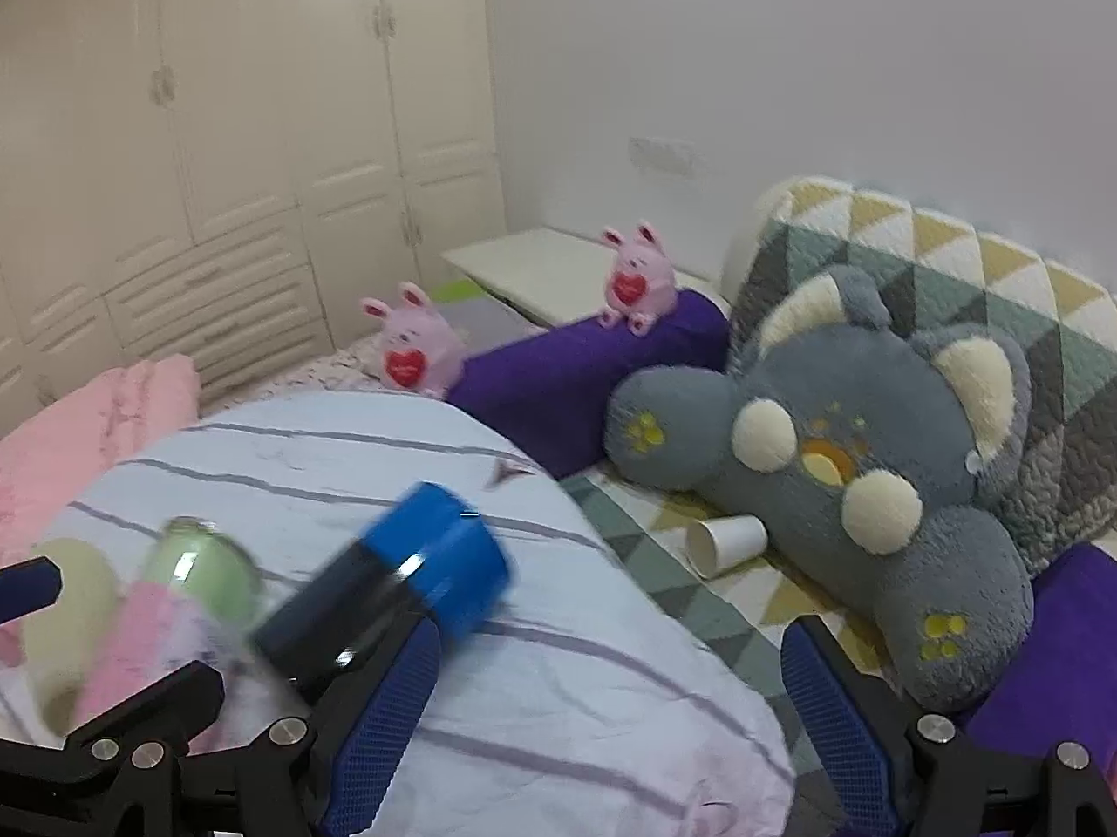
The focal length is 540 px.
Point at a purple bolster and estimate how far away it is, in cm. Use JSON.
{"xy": [583, 375], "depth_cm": 73.6}
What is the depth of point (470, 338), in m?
1.076
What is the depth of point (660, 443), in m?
0.723
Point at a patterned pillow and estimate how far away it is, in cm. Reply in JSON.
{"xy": [1045, 340], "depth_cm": 47.1}
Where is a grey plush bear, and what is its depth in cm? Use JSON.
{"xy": [845, 479], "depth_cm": 56.8}
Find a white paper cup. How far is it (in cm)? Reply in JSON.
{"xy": [727, 545], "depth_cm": 64.1}
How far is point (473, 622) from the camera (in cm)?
21.7
